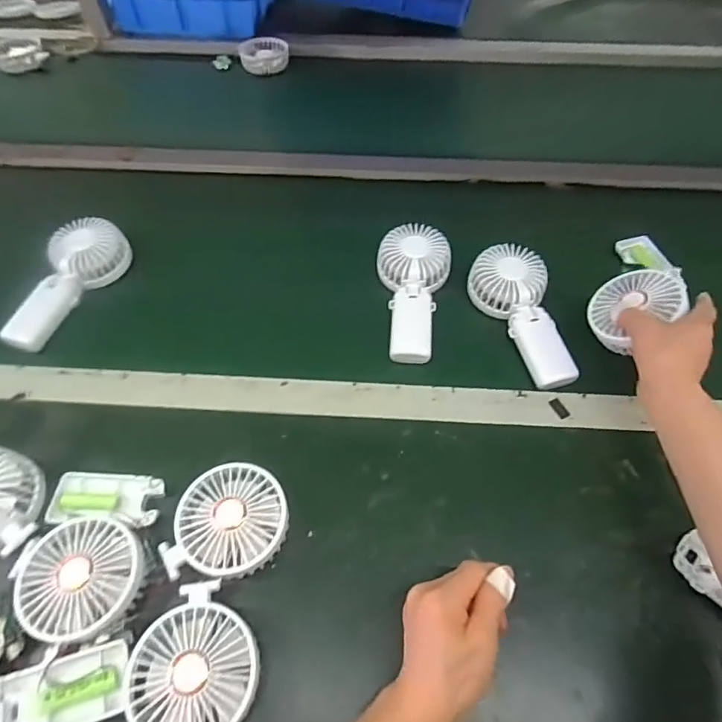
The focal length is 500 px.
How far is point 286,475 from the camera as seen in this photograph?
1.522ft

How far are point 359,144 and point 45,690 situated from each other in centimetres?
93.7

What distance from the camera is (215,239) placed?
0.767 m

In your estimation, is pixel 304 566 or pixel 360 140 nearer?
pixel 304 566

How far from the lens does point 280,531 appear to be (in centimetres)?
39.8

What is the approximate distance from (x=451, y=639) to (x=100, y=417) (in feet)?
1.261

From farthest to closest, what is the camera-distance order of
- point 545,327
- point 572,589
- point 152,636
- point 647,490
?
1. point 545,327
2. point 647,490
3. point 572,589
4. point 152,636

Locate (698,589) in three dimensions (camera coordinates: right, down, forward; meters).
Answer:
(0.268, 0.181, 0.399)

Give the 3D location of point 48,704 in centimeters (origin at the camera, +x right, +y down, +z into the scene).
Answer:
(-21.0, 23.1, 33.7)

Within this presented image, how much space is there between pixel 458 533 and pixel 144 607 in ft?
0.854

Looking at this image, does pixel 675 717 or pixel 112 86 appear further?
pixel 112 86

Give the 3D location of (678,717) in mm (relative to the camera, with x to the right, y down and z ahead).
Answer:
(228, 256, 361)

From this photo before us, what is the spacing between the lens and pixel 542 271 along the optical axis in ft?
1.903

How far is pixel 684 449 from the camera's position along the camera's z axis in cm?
39.4

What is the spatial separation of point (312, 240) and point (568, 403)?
0.450 m

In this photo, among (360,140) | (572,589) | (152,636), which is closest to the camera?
(152,636)

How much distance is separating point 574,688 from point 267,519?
0.858ft

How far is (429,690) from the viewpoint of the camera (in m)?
0.324

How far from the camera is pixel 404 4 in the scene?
99.1 cm

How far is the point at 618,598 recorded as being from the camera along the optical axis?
40.4 cm

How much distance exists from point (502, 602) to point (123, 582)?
0.282 metres

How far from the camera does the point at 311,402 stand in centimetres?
50.7

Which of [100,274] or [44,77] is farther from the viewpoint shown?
[44,77]
